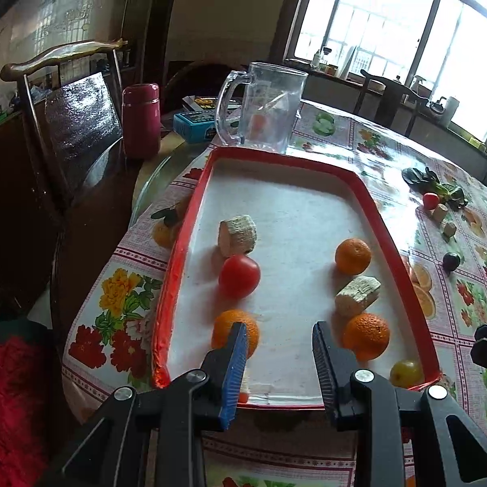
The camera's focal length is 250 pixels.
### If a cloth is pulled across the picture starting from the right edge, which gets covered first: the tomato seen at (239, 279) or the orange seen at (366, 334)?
the orange

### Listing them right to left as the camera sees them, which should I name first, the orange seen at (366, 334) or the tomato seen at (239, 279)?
the orange

